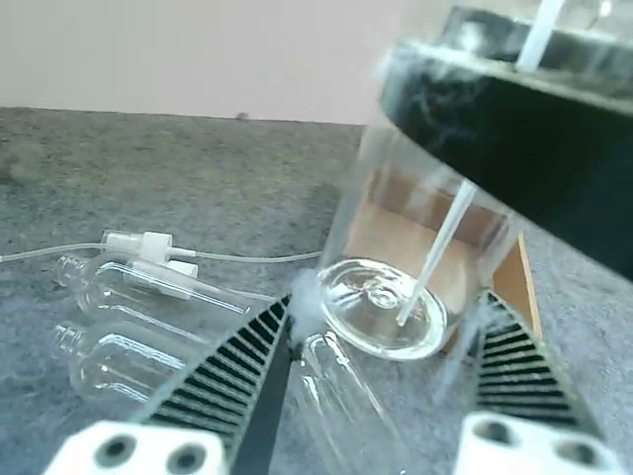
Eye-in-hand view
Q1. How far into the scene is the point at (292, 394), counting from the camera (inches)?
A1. Maybe 10.2 inches.

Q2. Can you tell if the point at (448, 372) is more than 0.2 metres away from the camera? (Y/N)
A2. Y

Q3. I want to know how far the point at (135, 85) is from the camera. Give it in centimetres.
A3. That's 43.3 centimetres.

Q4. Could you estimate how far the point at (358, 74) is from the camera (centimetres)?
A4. It's 53.2 centimetres away.

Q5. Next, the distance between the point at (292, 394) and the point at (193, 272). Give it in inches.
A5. It's about 4.1 inches.

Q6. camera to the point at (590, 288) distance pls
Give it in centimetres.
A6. 43.2 centimetres, roughly.

